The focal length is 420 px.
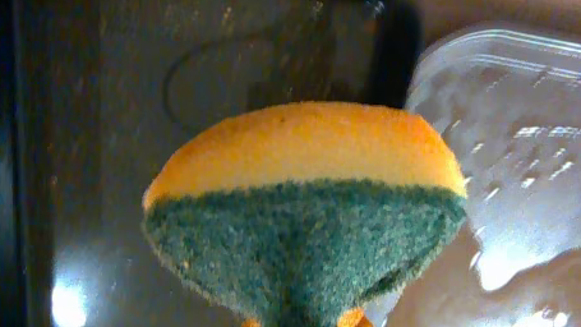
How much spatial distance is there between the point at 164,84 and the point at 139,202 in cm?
6.5

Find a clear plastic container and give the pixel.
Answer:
(558,189)

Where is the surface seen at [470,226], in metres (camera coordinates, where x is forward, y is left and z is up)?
(0.223, -0.099, -0.035)

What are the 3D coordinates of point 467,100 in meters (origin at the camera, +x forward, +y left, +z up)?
(0.204, -0.088, 0.031)

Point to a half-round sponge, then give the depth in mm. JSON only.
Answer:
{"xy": [305, 202], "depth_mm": 71}

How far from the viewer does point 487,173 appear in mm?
214

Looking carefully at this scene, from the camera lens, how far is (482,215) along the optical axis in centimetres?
22.1

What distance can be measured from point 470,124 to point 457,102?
13mm

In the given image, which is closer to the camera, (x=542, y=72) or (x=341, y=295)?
(x=341, y=295)

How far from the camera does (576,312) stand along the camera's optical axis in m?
0.236

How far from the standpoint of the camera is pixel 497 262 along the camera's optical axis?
228mm

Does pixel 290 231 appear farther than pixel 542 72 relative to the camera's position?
No

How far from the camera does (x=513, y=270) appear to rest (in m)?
0.229

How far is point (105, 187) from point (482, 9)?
208 mm

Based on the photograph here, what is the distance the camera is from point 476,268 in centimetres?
23.0

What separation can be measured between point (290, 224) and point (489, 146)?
6.78 inches

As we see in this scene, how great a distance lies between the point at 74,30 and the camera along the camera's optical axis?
0.201m

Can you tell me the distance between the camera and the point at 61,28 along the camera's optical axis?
0.659ft

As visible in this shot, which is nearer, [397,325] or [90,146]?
[90,146]
